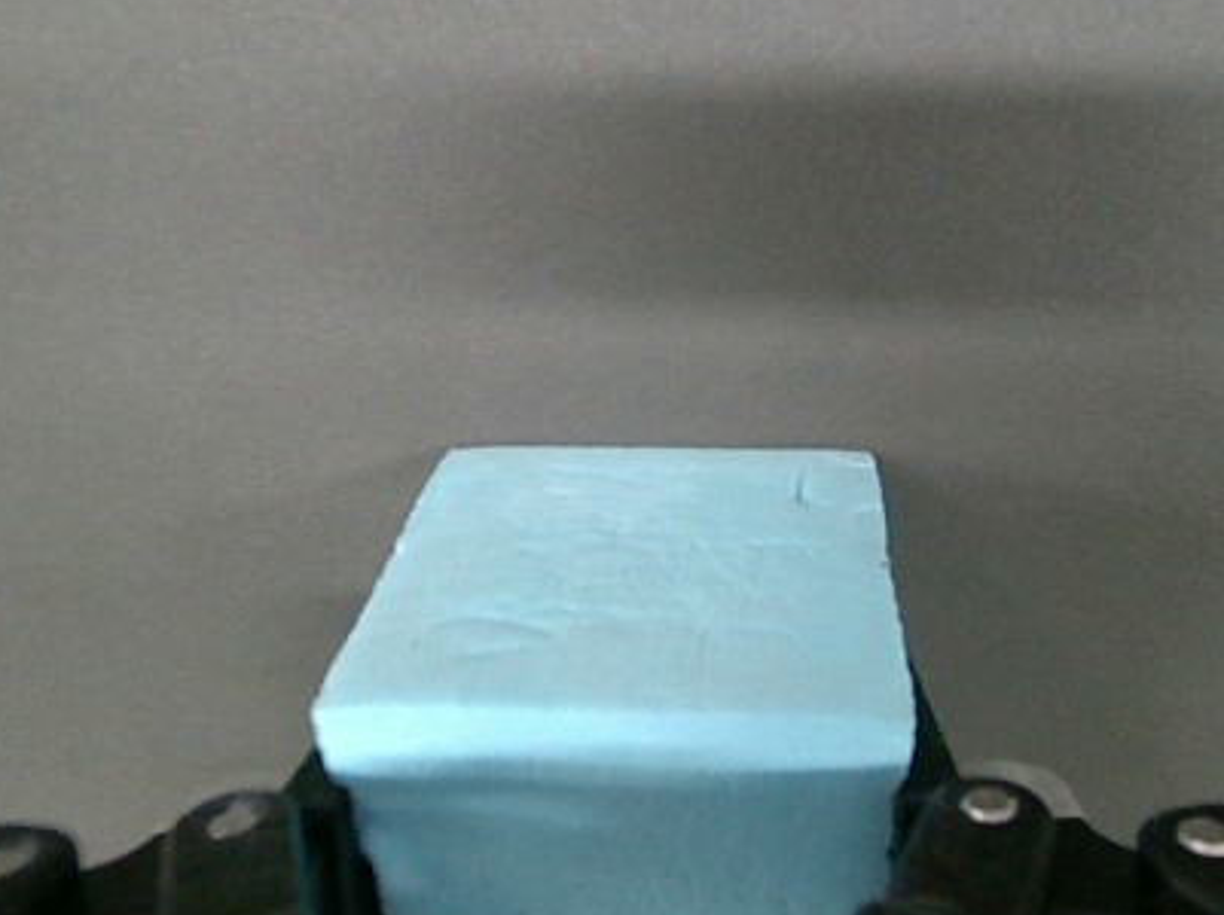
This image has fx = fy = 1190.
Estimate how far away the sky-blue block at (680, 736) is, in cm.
11.8
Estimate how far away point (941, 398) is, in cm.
16.5
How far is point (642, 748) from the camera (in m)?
0.116
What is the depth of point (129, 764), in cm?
18.8
